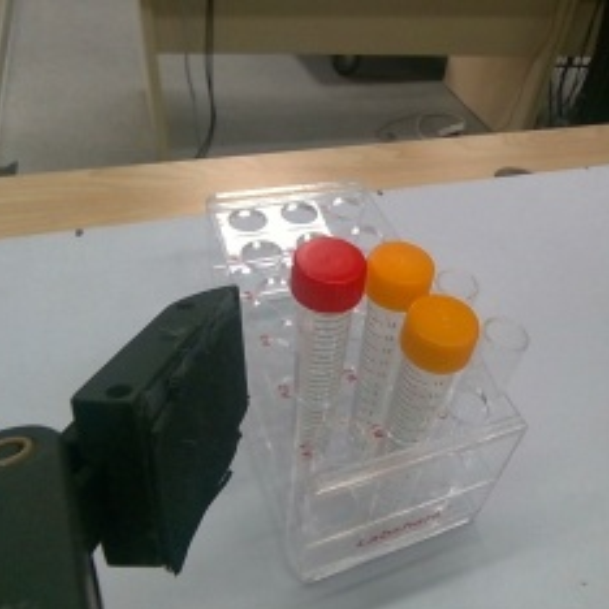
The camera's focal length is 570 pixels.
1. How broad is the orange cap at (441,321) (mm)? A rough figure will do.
20 millimeters
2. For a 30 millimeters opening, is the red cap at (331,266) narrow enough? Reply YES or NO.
YES
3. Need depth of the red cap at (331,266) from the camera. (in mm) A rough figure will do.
155 millimeters
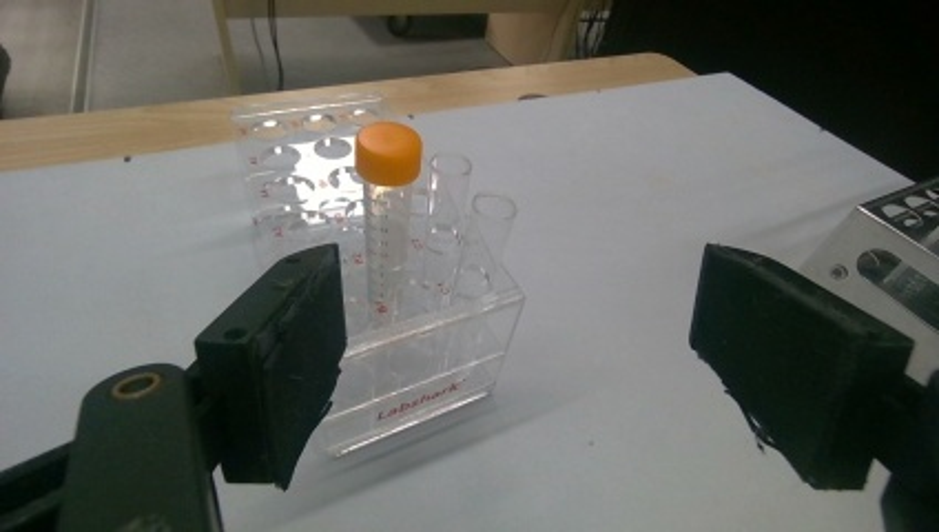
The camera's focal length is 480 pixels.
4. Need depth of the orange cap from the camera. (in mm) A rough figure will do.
148 millimeters
